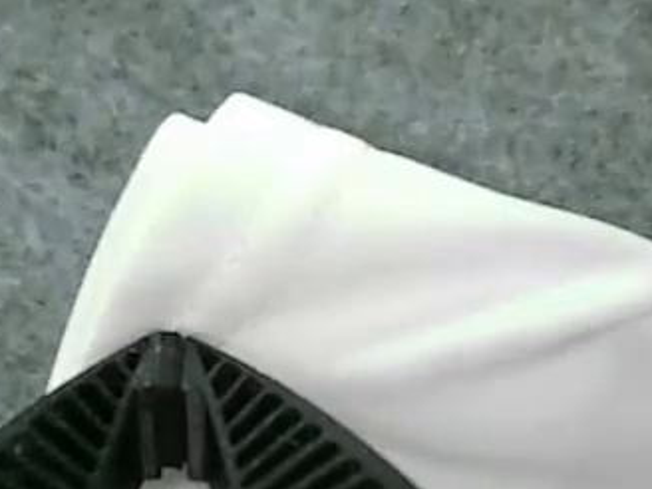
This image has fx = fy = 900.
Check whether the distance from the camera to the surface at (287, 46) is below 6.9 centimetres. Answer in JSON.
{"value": false}

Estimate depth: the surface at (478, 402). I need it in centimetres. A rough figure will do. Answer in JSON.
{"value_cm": 12}

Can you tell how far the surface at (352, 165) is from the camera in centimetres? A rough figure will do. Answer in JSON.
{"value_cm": 12}

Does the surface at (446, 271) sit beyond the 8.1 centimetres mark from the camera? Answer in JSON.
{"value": true}

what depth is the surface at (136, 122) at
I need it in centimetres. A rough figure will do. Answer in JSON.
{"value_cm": 12}

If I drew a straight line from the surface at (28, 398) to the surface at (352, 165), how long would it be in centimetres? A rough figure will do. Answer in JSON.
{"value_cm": 5}

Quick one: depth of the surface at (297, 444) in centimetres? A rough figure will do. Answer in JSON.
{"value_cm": 10}

